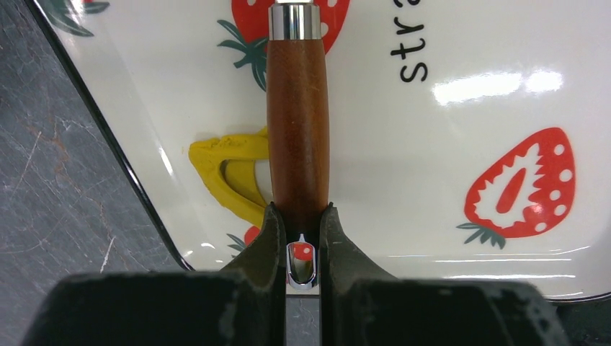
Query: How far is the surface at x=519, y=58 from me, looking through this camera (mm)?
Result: approx. 121 mm
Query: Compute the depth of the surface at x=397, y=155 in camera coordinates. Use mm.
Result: approx. 152 mm
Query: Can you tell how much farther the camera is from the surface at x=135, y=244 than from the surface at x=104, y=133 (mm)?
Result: approx. 52 mm
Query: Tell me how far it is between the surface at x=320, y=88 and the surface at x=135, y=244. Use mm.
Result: approx. 205 mm
